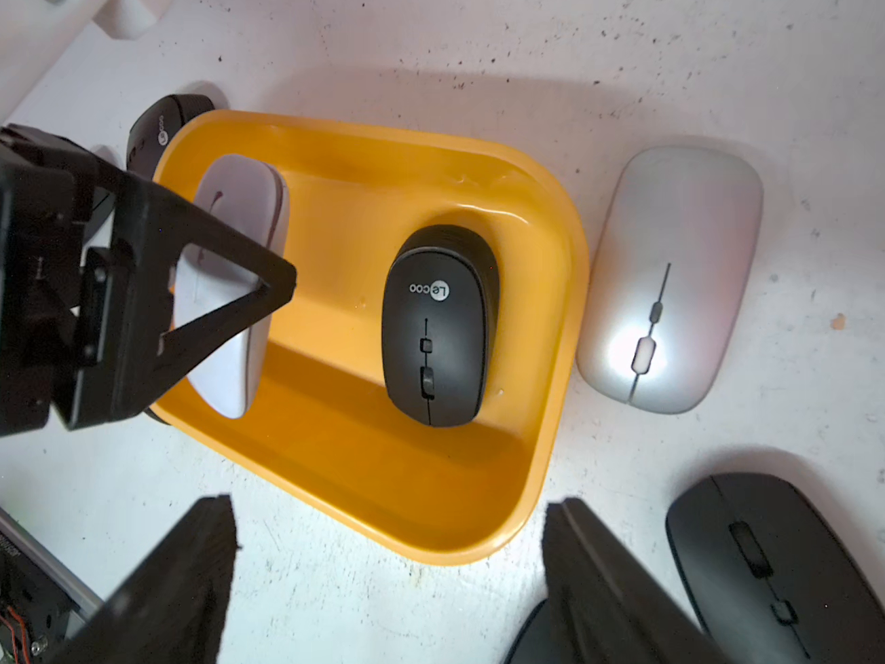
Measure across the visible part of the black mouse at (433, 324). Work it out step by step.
Actual span ≈ 6.0 cm
Edges: (382, 317), (494, 333)
Apparent span = √((494 - 382)² + (333 - 317)²) = 113 px
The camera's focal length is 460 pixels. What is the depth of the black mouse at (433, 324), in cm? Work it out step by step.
Depth = focal length × actual span / apparent span = 460 × 6.0 / 113 = 24.4 cm
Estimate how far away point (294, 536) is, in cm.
29.4
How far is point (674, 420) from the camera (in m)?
0.21
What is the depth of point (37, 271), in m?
0.12
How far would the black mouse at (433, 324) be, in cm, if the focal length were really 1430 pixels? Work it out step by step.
Depth = focal length × actual span / apparent span = 1430 × 6.0 / 113 = 75.9 cm
